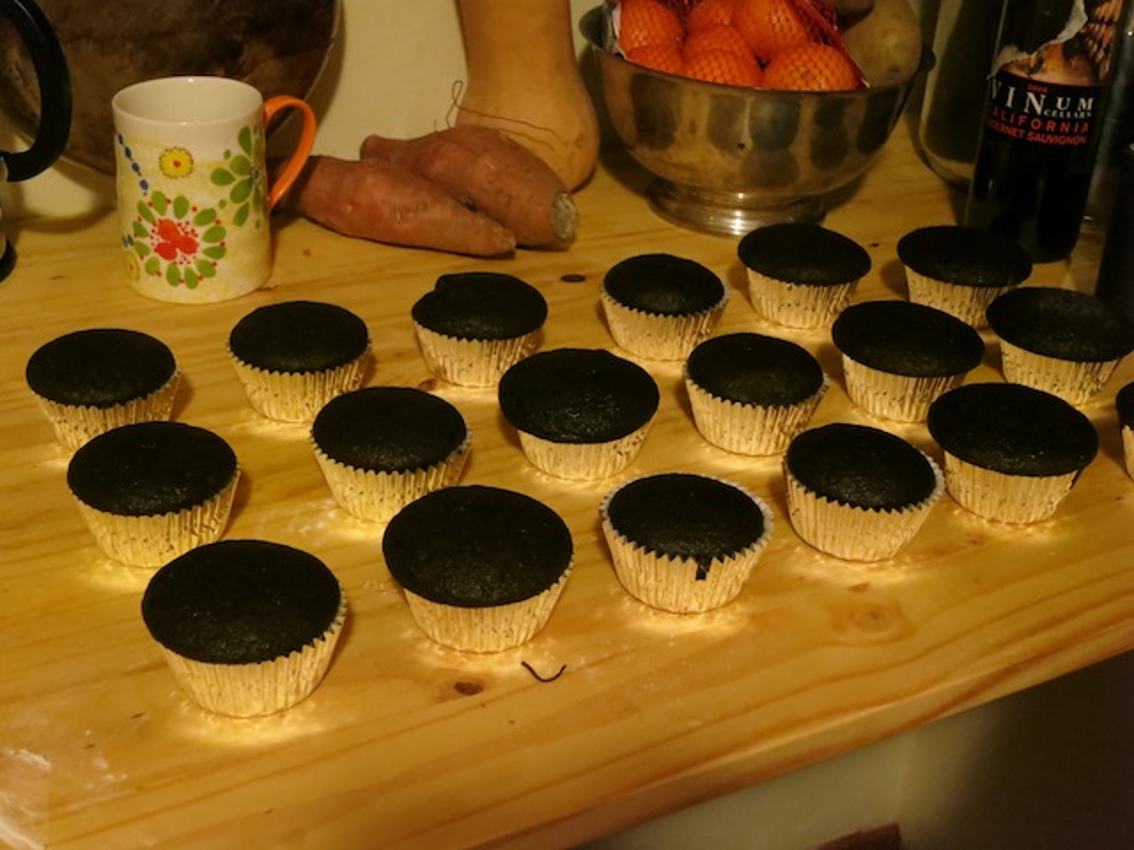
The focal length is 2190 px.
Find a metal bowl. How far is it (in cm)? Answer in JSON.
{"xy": [743, 139], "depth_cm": 116.2}
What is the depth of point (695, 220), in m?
1.23
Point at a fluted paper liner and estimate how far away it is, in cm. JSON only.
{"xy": [259, 677], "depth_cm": 86.5}
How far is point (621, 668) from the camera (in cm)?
90.6
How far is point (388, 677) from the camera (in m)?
0.90
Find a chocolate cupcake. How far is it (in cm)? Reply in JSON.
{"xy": [245, 624], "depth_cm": 87.8}
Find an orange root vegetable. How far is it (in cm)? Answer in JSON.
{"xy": [392, 208], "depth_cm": 116.8}
